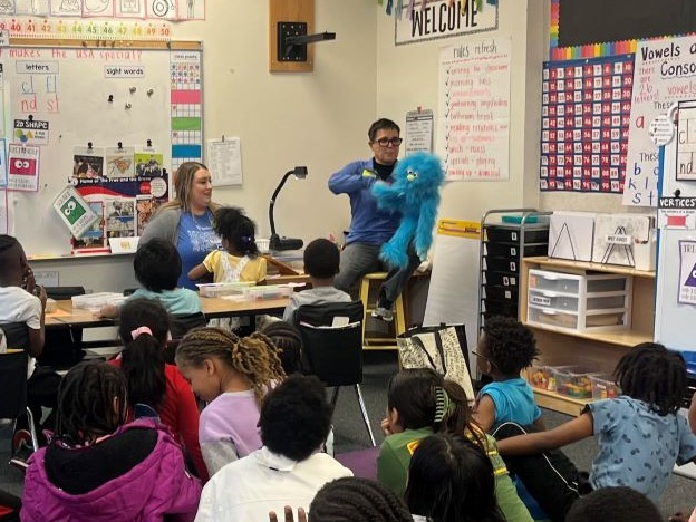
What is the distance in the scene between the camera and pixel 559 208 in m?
6.34

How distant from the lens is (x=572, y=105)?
6.20m

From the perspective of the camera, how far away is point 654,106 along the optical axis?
18.5ft

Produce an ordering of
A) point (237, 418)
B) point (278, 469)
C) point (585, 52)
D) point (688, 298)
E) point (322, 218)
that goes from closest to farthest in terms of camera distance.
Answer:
point (278, 469) → point (237, 418) → point (688, 298) → point (585, 52) → point (322, 218)

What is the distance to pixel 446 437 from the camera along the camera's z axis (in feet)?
8.10

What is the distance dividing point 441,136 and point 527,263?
4.35ft

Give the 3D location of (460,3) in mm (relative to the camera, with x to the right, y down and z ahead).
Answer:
(686, -1573, 6924)

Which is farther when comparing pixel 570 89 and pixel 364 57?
pixel 364 57

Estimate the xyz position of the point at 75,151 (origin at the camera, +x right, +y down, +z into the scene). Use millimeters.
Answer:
(-1667, -671, 6882)

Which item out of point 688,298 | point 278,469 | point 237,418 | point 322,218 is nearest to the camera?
point 278,469

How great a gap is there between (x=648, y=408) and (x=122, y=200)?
4232 mm

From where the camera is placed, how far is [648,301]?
5.81 meters

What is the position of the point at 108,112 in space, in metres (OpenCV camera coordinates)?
(-1.47, -0.92, 6.94)

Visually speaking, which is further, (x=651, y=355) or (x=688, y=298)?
(x=688, y=298)

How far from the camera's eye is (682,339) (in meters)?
4.83

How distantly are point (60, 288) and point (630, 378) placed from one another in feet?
11.7

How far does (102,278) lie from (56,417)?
392cm

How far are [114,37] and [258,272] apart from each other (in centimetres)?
203

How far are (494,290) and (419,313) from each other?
1.04m

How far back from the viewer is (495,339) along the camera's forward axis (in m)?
3.90

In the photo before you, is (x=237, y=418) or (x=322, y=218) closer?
(x=237, y=418)

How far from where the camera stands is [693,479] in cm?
483

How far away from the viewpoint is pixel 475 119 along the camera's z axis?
682 centimetres
